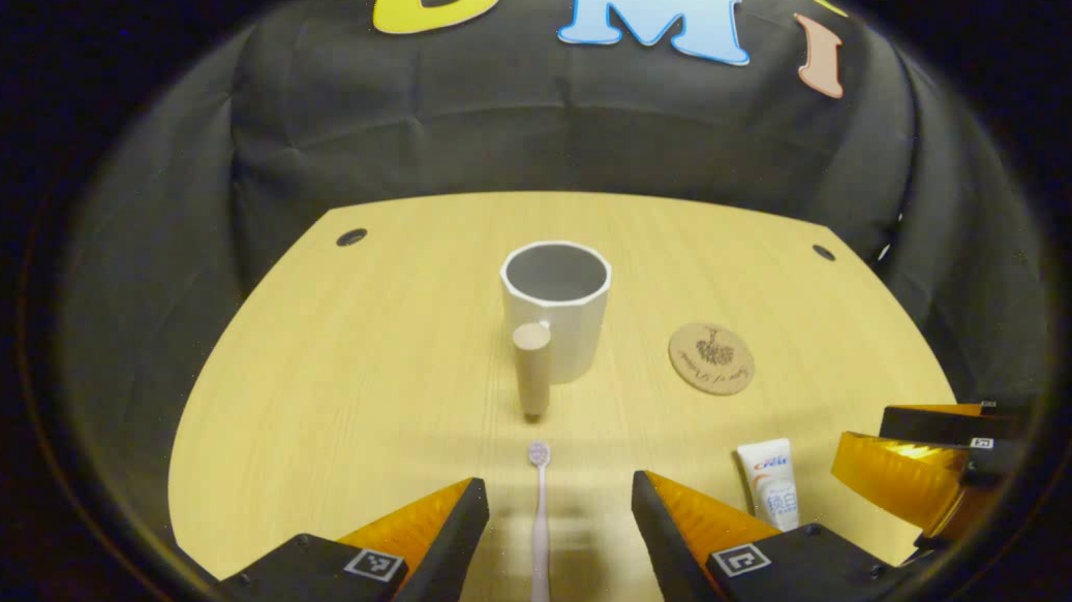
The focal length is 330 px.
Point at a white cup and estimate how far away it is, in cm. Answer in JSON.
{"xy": [556, 308], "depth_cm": 21.3}
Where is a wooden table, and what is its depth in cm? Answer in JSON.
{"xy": [383, 365], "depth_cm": 29.4}
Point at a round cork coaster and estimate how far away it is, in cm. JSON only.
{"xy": [711, 358], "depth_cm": 30.4}
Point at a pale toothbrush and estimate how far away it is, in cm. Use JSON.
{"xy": [540, 540], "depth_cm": 18.4}
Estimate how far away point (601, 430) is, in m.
0.252
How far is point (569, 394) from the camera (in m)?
0.277
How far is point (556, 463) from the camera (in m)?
0.231
